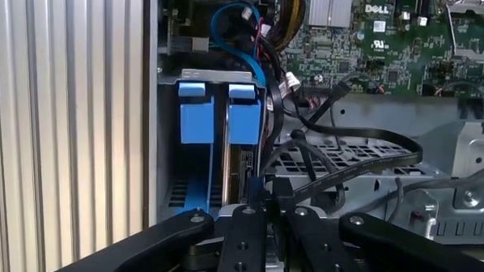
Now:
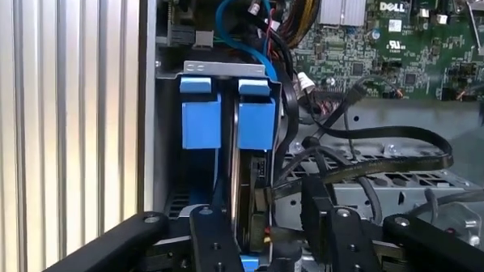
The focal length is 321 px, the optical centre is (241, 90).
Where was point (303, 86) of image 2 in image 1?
[290, 84]
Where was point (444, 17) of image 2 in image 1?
[424, 19]
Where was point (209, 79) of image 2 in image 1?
[203, 85]
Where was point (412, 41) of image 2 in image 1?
[395, 41]
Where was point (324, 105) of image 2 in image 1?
[312, 100]
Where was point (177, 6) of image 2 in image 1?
[176, 19]
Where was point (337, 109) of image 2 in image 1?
[324, 105]
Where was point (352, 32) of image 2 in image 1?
[339, 33]
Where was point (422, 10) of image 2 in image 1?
[404, 13]
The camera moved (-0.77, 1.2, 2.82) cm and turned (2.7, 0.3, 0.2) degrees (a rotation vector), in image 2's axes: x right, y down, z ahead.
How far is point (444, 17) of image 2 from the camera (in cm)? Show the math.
Same point in image 1: (424, 19)
Lens distortion: small
Corrected for the turn = (424, 19) rotated by (-2.7, -0.3, -0.2) degrees = (420, 34)
Shift in x = 420 - 444 = -24 px
Pixels from centre = 420 - 241 = 179 px
Depth = (focal length * move right - pixels from centre * move ahead) / shift = (321 * (-0.77) - 179 * 2.82) / (-24) = (-247.17 - 504.78) / (-24) = -751.95 / (-24) = 31.3 cm
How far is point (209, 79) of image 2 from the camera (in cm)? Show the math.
Same point in image 1: (203, 85)
Lens distortion: small
Corrected for the turn = (203, 85) rotated by (-2.7, -0.3, -0.2) degrees = (201, 100)
Shift in y = 100 - 79 = 21 px
Pixels from centre = 100 - 90 = 10 px
Depth = (focal length * move down - pixels from centre * move ahead) / shift = (321 * 1.2 - 10 * 2.82) / 21 = (385.2 - 28.2) / 21 = 357 / 21 = 17.0 cm
